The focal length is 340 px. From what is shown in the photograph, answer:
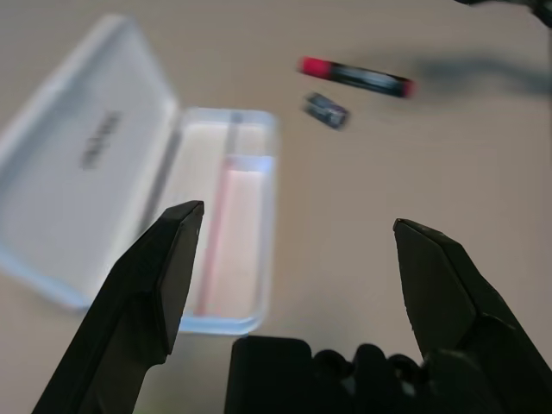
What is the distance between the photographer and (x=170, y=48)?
0.418 metres

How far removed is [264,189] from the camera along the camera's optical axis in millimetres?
260

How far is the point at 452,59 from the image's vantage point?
1.266 ft

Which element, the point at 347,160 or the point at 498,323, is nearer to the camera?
the point at 498,323

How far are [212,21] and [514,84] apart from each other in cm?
37.8

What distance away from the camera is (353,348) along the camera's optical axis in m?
0.182

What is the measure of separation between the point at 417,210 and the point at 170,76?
0.956 ft

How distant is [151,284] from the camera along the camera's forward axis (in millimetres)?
76

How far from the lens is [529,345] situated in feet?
0.224

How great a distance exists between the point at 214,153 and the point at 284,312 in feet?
0.499

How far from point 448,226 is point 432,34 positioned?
0.308 m

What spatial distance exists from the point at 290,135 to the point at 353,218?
10.8 centimetres

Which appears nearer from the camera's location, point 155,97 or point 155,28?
point 155,97

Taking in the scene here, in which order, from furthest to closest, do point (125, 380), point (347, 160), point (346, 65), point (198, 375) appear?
point (346, 65)
point (347, 160)
point (198, 375)
point (125, 380)

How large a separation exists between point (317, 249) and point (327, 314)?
4.5 centimetres

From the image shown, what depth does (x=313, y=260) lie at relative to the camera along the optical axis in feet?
0.719

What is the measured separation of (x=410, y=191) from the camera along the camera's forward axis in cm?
25.5

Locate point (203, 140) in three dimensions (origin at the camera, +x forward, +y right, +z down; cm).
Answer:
(30.2, -6.3, -6.0)

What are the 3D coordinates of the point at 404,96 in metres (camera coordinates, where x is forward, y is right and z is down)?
(0.343, 0.130, -0.113)

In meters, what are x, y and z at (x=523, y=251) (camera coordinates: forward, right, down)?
(0.221, 0.162, 0.028)

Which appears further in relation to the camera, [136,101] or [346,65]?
[346,65]

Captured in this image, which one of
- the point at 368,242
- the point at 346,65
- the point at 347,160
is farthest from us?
the point at 346,65

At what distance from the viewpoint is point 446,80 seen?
0.358 meters
